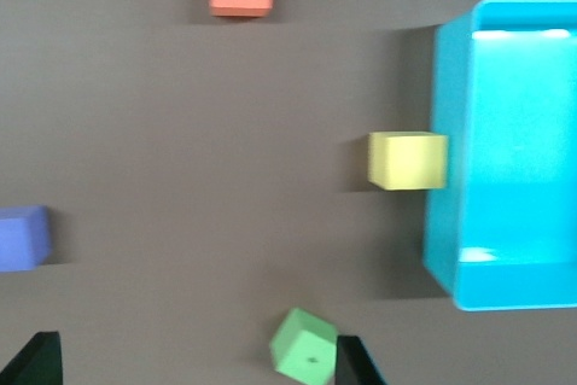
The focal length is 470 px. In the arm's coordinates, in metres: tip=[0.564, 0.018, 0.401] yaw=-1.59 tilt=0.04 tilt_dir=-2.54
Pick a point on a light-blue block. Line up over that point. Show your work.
Light-blue block: at (9, 239)
Spot straight below the gripper: (214, 176)
Gap right in the image ≈ -0.225 m
Gap up in the image ≈ -0.057 m
Image right, in the arm's axes = (cos(yaw), sin(yaw)) = (cos(-1.59), sin(-1.59)) = (-0.019, -1.000)
Image up, in the arm's axes = (-sin(yaw), cos(yaw)) = (1.000, -0.019)
Move = gap right × image right + gap up × image up = -0.225 × (-0.019, -1.000) + (-0.057) × (1.000, -0.019) = (-0.053, 0.226) m
New position = tip + move = (0.564, 0.018) + (-0.053, 0.226) = (0.511, 0.244) m
Distance to move = √((-0.053)² + 0.226²) = 0.232 m
Already lined up (within 0.02 m)? 0.232 ≥ 0.02, so no
